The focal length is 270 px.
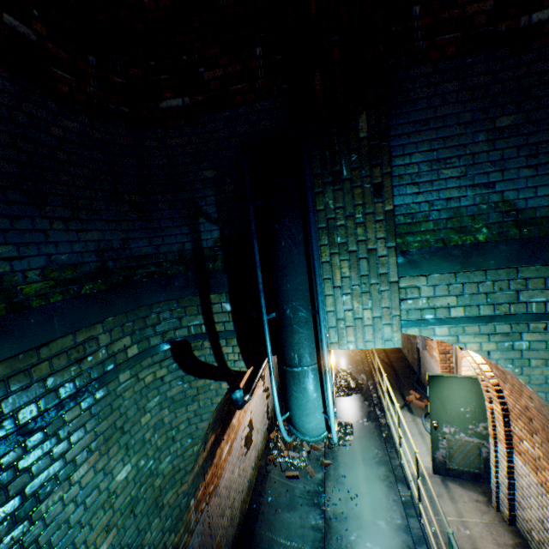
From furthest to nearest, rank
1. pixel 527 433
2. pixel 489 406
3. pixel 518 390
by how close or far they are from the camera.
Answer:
pixel 489 406 → pixel 527 433 → pixel 518 390

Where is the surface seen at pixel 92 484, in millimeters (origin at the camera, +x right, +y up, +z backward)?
(-1482, -1706, -2232)

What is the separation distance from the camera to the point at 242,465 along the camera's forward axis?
5453mm

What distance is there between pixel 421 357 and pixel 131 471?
825 cm

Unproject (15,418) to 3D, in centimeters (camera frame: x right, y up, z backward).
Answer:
(-165, -92, -175)

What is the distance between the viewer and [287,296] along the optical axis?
7.88ft

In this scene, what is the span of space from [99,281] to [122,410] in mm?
1239

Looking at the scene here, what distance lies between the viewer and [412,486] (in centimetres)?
526

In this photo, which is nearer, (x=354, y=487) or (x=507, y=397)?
(x=507, y=397)

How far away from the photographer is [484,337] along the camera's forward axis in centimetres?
276

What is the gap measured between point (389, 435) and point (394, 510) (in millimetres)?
2109

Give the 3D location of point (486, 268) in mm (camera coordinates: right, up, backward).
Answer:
(2056, 54, -2658)

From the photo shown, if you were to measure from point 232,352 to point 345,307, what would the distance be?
1.43 meters

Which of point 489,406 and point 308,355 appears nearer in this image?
point 308,355

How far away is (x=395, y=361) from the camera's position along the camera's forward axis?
10.1 metres

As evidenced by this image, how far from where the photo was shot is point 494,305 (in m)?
2.70

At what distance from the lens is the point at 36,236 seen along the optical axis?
199cm

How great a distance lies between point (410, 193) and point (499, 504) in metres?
5.62

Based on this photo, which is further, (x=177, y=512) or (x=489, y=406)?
(x=489, y=406)

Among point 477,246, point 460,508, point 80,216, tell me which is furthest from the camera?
point 460,508

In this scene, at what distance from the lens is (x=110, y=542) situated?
92.3 inches

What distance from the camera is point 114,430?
8.20ft

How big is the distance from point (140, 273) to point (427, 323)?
3038 millimetres
